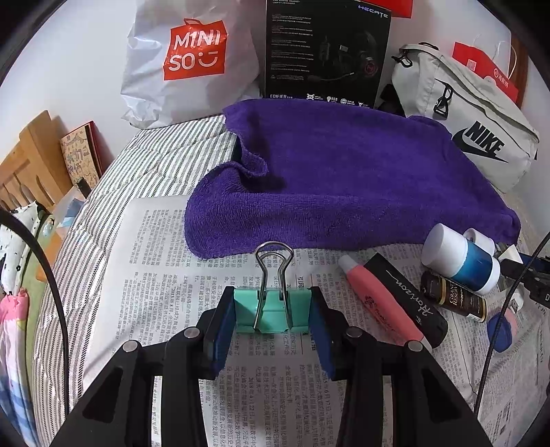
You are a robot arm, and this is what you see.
What's the as-the-crow-flies distance from point x=284, y=93 to the teal binder clip located at x=272, y=313? Give it in inches.
=> About 14.1 in.
Measure point x=343, y=114 to point x=253, y=275, straight line. Give it in inches.
=> Around 10.0 in.
What distance separates the teal binder clip located at x=272, y=313 from the camera? Give it in inches.
=> About 4.3 in.
Taking point x=192, y=357 as the reference, how far behind it is point x=343, y=114 in depth? Give it in inches.
=> Point x=343, y=114 is farther by 7.2 in.
Give me the direct distance from point x=192, y=357 to point x=167, y=91. Give it in inches.
=> Estimated: 12.8 in.
what depth is point x=212, y=202 at
Give it in inches.
=> Roughly 4.9 in from the viewpoint.
